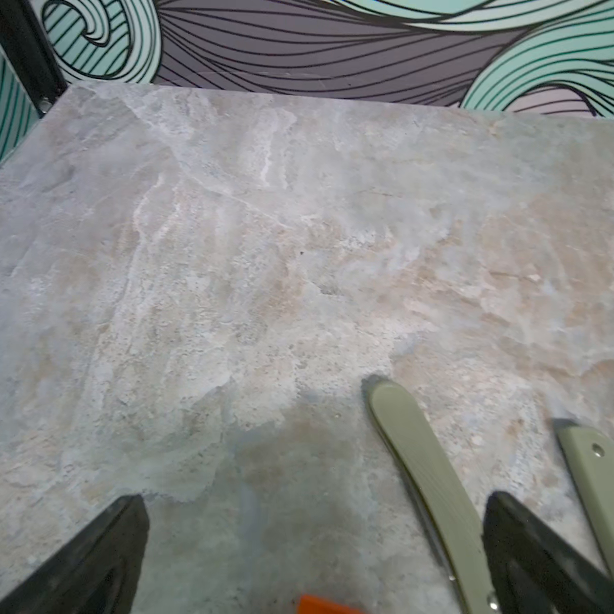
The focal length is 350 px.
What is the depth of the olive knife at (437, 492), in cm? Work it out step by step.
Real span ≈ 2.2 cm
Opposite edges: (415, 503), (461, 482)
Span in pixels = sqrt((461 - 415)^2 + (503 - 482)^2) = 51 px
Distance = focal length * real span / span in pixels = 350 * 2.2 / 51 = 15.1 cm
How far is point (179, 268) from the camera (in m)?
0.215
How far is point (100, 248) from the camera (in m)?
0.221
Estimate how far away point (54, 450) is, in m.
0.154
